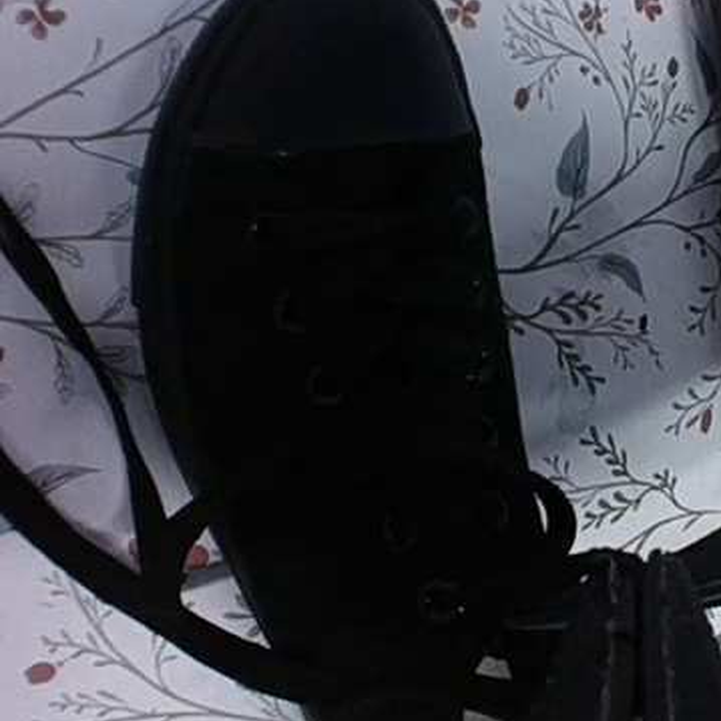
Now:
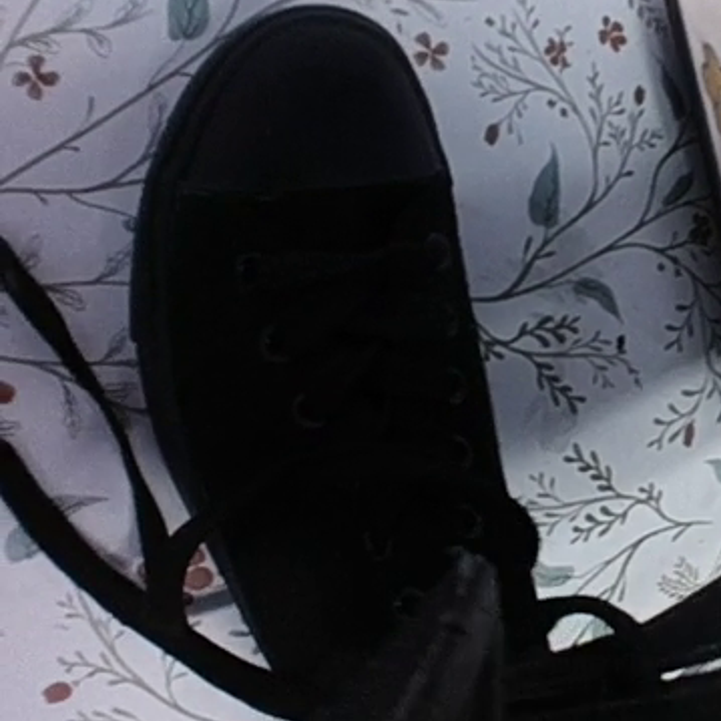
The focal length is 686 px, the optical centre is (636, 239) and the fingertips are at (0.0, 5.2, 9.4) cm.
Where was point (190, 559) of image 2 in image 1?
[191, 545]
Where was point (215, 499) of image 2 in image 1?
[222, 478]
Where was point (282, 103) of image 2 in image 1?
[304, 52]
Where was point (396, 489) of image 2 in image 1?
[414, 474]
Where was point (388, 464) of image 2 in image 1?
[406, 447]
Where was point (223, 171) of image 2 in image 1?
[238, 122]
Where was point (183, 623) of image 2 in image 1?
[179, 606]
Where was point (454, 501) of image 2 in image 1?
[480, 487]
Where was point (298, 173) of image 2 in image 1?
[319, 128]
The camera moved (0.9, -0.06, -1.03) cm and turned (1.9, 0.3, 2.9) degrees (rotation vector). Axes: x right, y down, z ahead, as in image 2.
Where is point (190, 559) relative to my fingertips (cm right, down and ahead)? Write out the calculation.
Match in image 1: (191, 545)
Lens distortion: too large to triangulate
Estimated depth ≈ 12.4 cm
Right of the camera ≈ -10.4 cm
Down from the camera ≈ 7.4 cm
From the fingertips = (right, down, depth) - fingertips = (-10.4, 7.4, 12.4) - (0.0, 5.2, 9.4) = (-10.4, 2.2, 3.0) cm
Would closing now pinch that exact spot? no
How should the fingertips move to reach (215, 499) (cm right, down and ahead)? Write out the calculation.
Match in image 1: (222, 478)
Lens distortion: too large to triangulate
Estimated depth ≈ 12.6 cm
Right of the camera ≈ -9.4 cm
Down from the camera ≈ 5.8 cm
From the fingertips = (right, down, depth) - fingertips = (-9.4, 5.8, 12.6) - (0.0, 5.2, 9.4) = (-9.4, 0.6, 3.2) cm
Would closing now pinch that exact spot? no
